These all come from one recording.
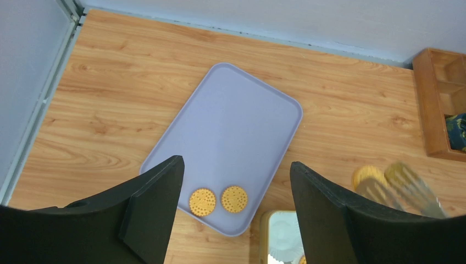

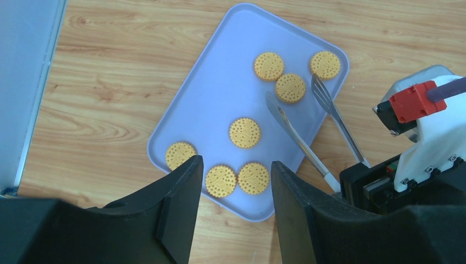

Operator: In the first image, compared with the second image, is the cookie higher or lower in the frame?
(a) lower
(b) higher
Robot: a
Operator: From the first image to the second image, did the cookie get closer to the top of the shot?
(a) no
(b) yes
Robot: b
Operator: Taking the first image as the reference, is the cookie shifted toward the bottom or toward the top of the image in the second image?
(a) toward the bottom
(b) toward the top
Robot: b
